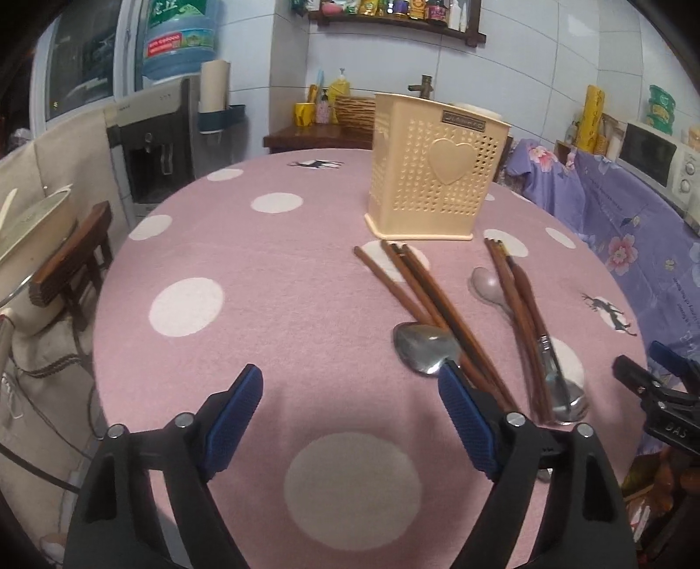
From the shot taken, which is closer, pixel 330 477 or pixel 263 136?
pixel 330 477

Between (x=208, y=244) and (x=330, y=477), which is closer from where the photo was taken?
(x=330, y=477)

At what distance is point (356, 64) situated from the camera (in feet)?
2.905

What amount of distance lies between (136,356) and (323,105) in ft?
3.752

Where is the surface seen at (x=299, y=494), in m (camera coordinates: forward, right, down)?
(0.107, -0.026, 0.103)

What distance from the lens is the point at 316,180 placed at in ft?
1.387

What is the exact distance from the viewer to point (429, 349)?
0.560 feet

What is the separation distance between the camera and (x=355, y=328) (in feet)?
0.639

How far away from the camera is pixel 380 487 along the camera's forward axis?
113 mm

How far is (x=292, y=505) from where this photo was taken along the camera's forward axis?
0.335 feet

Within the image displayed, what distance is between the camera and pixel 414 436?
136 millimetres

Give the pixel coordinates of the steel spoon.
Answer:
(422,348)

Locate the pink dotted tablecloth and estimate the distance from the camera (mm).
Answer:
[245,280], 222 mm

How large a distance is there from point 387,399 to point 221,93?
84.8cm

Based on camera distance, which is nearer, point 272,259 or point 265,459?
point 265,459

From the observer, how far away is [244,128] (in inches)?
31.26

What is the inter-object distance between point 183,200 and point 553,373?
510mm

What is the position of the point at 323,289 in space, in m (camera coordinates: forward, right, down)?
(0.224, -0.022, -0.004)

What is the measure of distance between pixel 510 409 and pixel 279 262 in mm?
228
